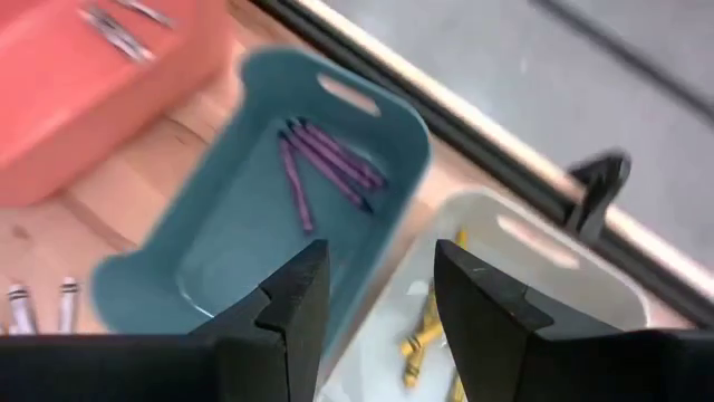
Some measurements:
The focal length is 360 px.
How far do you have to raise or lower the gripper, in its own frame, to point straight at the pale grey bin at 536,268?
Down 0.085m.
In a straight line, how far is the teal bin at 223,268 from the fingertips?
0.209m.
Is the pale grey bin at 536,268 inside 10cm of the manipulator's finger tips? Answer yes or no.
No.
